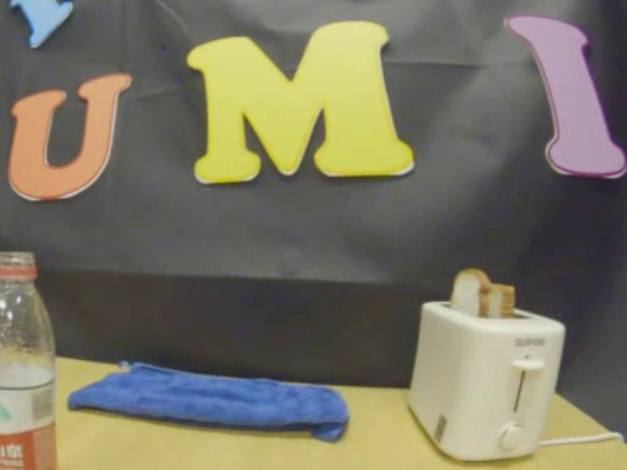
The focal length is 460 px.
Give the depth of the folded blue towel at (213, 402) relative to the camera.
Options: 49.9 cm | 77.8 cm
49.9 cm
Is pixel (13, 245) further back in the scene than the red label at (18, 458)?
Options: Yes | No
Yes
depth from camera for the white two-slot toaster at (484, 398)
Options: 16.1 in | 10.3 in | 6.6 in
16.1 in
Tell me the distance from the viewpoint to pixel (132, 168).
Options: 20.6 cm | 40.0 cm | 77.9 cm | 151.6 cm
77.9 cm
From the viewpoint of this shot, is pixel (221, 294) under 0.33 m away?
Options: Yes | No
No
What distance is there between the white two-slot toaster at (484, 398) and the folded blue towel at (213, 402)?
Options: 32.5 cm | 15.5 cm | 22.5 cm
32.5 cm
